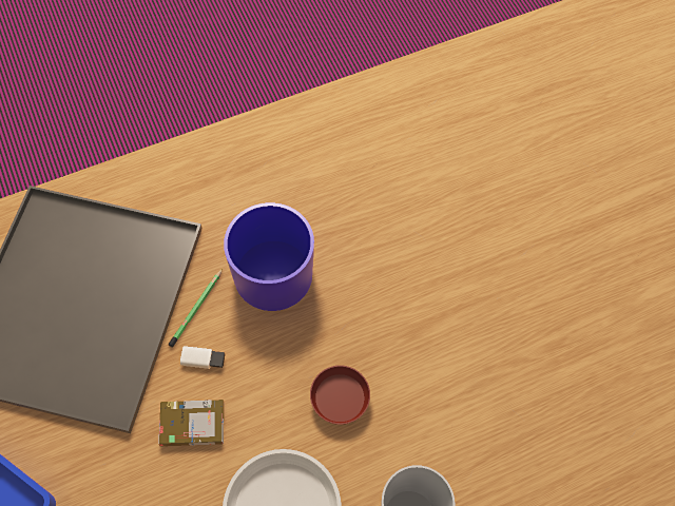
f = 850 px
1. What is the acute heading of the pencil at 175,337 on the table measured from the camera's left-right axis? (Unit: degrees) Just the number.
61
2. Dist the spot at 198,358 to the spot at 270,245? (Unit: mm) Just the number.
174
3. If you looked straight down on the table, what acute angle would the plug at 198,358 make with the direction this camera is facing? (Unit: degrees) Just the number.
85
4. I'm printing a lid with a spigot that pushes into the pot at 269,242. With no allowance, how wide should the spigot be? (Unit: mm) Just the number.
96
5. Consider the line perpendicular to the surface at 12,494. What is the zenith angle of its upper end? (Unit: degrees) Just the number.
0
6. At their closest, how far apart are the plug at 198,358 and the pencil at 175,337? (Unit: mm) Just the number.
12
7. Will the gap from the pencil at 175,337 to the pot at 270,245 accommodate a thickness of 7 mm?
Yes.
